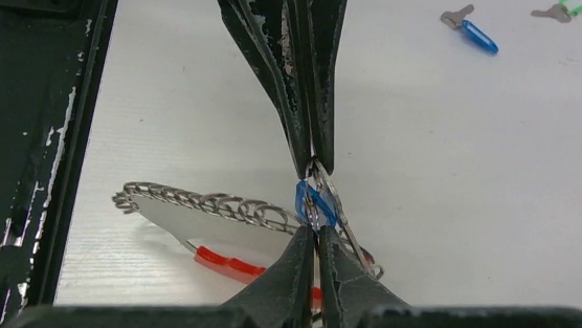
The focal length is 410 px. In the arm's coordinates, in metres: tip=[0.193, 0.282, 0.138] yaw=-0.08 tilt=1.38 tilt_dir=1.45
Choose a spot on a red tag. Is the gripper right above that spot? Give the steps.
Red tag: at (228, 262)
Spot straight below the gripper: (271, 304)
Gap right in the picture ≈ -0.029 m
Gap up in the picture ≈ 0.022 m
Picture right, in the arm's axes = (cos(yaw), sin(yaw)) = (cos(-0.08), sin(-0.08)) = (0.997, -0.080)
Picture up, in the arm's axes = (-sin(yaw), cos(yaw)) = (0.080, 0.997)
Move = gap right · picture right + gap up · picture up = -0.029 · (0.997, -0.080) + 0.022 · (0.080, 0.997) = (-0.027, 0.024) m
New position = tip + move = (0.193, 0.282) + (-0.027, 0.024) = (0.166, 0.306) m
Length of the move = √((-0.027)² + 0.024²) = 0.036 m
Lined up (within 0.02 m)? 0.036 ≥ 0.02, so no
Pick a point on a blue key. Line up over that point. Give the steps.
Blue key: at (310, 204)
Spot straight below the gripper: (271, 304)
Gap right in the picture ≈ -0.004 m
Gap up in the picture ≈ 0.008 m
Picture right, in the arm's axes = (cos(yaw), sin(yaw)) = (cos(-0.08), sin(-0.08)) = (0.997, -0.080)
Picture up, in the arm's axes = (-sin(yaw), cos(yaw)) = (0.080, 0.997)
Move = gap right · picture right + gap up · picture up = -0.004 · (0.997, -0.080) + 0.008 · (0.080, 0.997) = (-0.003, 0.008) m
New position = tip + move = (0.193, 0.282) + (-0.003, 0.008) = (0.190, 0.290) m
Length of the move = √((-0.003)² + 0.008²) = 0.009 m
Lined up to begin with (within 0.02 m)? 0.009 < 0.02, so yes
